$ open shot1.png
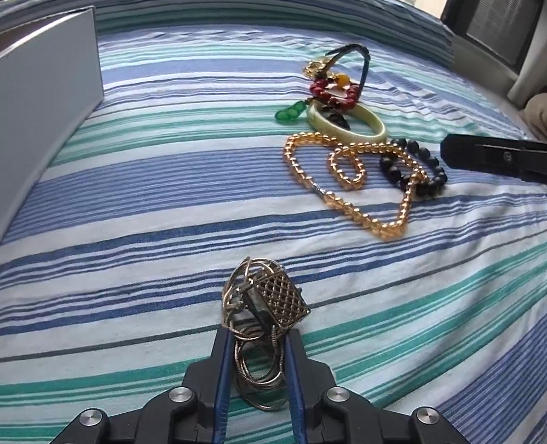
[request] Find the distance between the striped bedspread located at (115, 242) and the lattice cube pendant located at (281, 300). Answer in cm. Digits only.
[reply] 9.7
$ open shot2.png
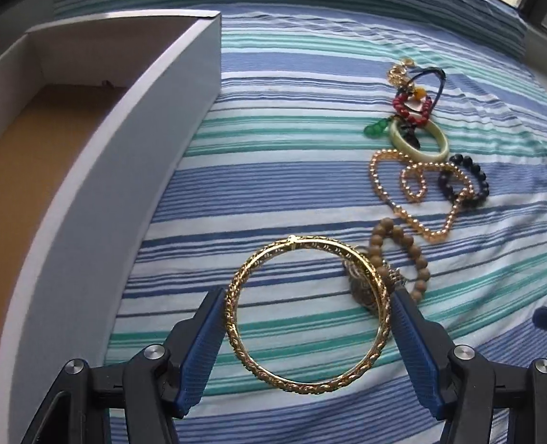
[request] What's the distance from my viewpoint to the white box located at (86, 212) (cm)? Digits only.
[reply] 14.3
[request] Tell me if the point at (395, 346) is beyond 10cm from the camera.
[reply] yes
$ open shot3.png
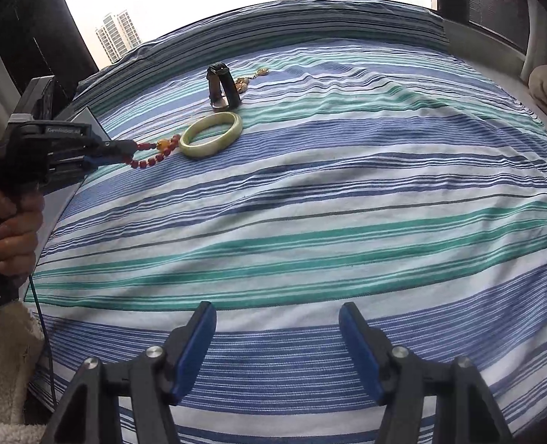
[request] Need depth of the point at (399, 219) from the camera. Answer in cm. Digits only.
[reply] 15.3
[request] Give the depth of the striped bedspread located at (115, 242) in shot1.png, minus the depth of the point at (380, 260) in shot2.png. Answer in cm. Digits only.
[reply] -7.8
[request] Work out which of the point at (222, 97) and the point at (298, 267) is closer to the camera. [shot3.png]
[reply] point at (298, 267)
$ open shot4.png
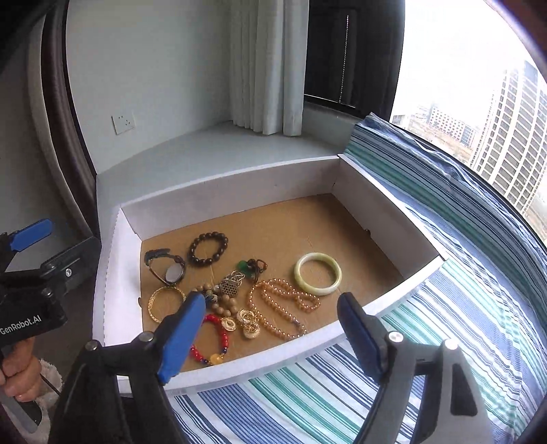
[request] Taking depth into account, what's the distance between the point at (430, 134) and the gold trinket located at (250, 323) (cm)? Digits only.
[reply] 80.5
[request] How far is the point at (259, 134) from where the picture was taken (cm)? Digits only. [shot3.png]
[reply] 24.5
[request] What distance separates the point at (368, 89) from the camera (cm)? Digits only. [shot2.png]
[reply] 34.4
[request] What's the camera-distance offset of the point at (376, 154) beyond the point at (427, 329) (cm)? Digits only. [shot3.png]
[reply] 8.3
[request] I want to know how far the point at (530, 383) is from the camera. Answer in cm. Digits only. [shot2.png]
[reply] 5.0
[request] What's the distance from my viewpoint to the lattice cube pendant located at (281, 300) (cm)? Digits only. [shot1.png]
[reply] 12.1
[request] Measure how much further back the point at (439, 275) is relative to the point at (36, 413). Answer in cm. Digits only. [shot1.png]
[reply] 9.5
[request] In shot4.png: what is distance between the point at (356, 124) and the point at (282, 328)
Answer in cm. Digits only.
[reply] 65.5
